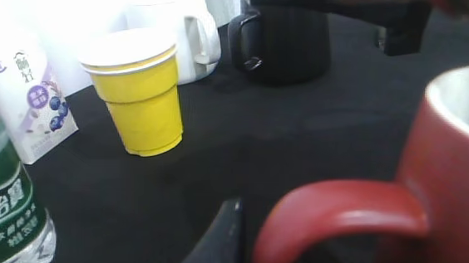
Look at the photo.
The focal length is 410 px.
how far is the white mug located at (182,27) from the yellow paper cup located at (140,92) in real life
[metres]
roughly 0.140 m
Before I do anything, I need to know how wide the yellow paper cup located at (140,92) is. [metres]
Somewhere near 0.056 m.
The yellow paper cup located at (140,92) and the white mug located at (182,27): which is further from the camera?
That would be the white mug.
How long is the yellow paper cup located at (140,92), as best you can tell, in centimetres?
Around 9.9 cm long.
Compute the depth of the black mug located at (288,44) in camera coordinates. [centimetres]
About 38.2 cm.
